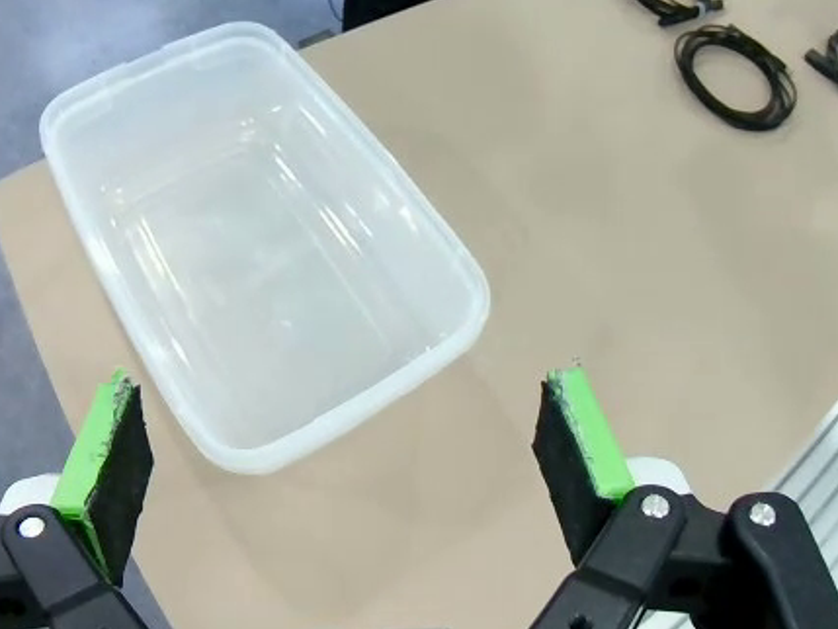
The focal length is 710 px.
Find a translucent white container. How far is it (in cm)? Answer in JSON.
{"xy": [288, 284], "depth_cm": 56.5}
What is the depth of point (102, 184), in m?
0.583
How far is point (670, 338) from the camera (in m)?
0.550
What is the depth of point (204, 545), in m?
0.451
